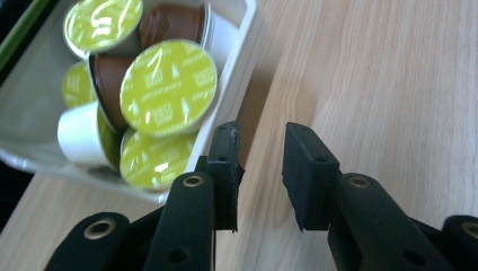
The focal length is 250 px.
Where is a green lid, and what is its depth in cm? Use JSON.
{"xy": [169, 81], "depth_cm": 13.1}
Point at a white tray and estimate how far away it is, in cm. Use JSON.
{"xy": [32, 104], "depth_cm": 18.1}
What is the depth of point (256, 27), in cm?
14.8
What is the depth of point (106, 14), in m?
0.16
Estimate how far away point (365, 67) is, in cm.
15.1
